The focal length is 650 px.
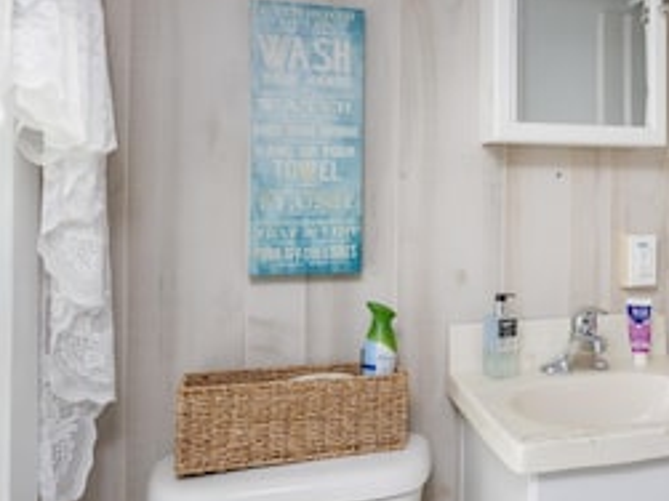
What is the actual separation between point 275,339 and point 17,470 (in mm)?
429

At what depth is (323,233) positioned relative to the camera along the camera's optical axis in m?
1.33

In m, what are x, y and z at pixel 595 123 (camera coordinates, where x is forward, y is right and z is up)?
(1.26, 0.55, 0.27)

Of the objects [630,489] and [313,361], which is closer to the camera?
[630,489]

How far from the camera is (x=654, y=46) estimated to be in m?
1.24

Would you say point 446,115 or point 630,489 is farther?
point 446,115

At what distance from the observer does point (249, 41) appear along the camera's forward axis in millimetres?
1306

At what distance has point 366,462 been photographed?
1175 millimetres

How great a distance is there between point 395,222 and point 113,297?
527mm

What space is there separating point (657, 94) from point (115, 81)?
1.06m

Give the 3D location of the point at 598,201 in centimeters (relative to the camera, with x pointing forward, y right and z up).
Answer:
(136, 59, 11)

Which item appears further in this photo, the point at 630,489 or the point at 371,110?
the point at 371,110

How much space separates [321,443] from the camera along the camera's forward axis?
1193 millimetres

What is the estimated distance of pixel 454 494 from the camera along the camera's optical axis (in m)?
1.39

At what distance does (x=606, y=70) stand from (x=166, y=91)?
2.85ft

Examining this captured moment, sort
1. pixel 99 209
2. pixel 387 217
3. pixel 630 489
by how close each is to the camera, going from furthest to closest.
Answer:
pixel 387 217
pixel 99 209
pixel 630 489

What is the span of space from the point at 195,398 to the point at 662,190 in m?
1.04

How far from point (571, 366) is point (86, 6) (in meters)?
1.08

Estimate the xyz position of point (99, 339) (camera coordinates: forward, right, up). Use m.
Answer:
(1.20, -0.35, -0.13)

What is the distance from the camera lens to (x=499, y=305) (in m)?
1.28

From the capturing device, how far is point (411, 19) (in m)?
1.32

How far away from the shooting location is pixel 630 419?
1.26 metres

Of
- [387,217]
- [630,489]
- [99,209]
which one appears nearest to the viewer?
[630,489]
